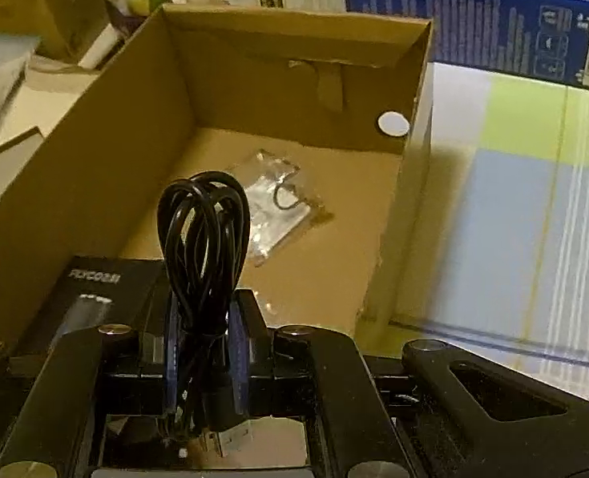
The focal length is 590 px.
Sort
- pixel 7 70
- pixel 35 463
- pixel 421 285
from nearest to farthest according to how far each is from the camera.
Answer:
pixel 35 463, pixel 7 70, pixel 421 285

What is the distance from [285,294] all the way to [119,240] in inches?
5.27

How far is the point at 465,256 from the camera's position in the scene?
41.2cm

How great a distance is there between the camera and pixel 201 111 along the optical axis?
0.501 meters

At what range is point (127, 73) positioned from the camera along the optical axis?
0.401m

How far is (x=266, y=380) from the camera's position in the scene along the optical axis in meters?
0.097

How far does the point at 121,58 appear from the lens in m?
0.391

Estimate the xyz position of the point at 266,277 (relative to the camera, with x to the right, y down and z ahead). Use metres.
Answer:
(-0.019, 0.027, 0.415)

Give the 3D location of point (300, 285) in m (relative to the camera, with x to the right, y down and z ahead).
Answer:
(0.005, 0.032, 0.408)

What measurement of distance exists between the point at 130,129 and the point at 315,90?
0.142 m

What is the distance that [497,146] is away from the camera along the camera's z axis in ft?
1.538

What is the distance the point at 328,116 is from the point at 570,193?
201 millimetres

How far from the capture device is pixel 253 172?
45.1cm

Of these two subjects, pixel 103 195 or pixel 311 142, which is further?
pixel 311 142

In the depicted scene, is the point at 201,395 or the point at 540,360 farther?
the point at 540,360

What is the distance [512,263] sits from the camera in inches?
15.88

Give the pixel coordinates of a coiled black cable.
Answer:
[203, 239]

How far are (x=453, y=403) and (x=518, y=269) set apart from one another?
35.4 cm

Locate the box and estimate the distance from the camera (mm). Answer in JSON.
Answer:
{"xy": [58, 182], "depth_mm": 359}

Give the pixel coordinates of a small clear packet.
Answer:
(279, 206)
